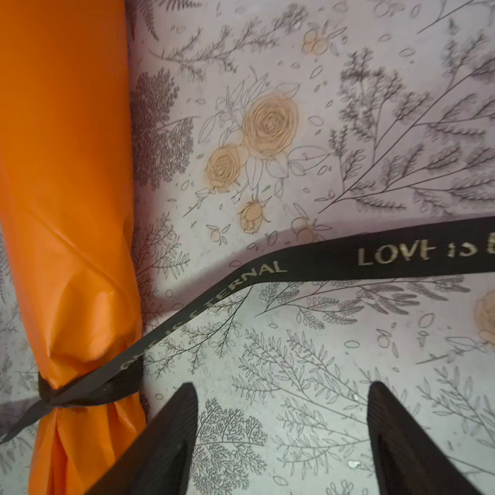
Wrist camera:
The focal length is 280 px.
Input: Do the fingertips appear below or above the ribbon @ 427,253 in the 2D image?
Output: below
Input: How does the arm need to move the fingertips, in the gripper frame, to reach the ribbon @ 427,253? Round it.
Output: right by 0.07 meters, up by 0.02 meters and forward by 0.06 meters
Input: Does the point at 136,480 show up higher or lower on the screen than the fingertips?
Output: lower
